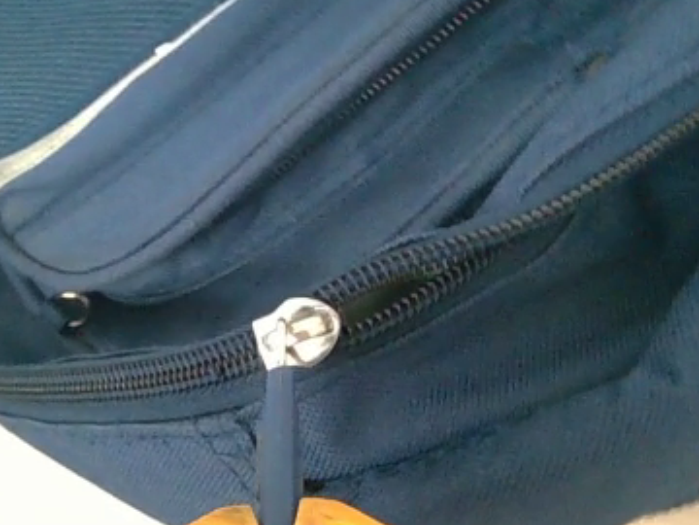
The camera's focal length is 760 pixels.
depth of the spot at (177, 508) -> approx. 14.5 cm
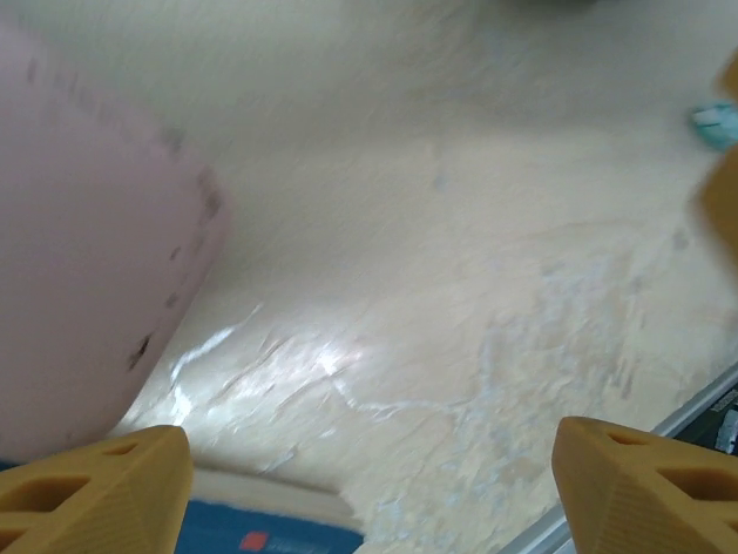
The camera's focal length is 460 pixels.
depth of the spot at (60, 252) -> approx. 8.6 cm
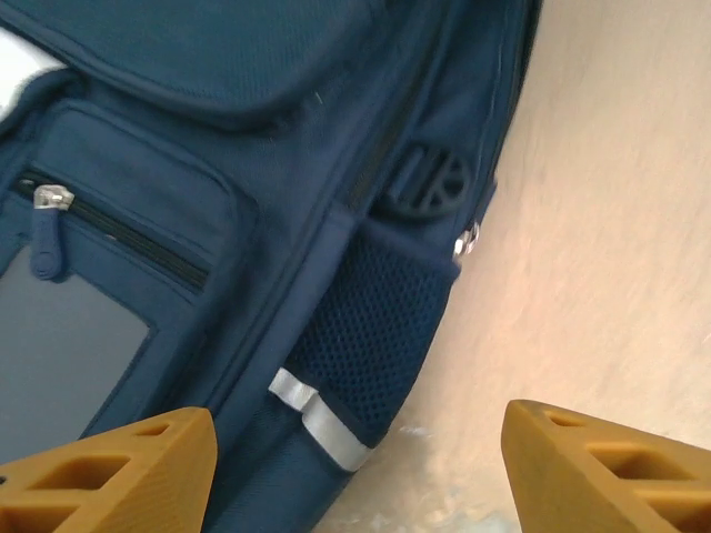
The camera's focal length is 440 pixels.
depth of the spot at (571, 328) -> approx. 16.3 cm
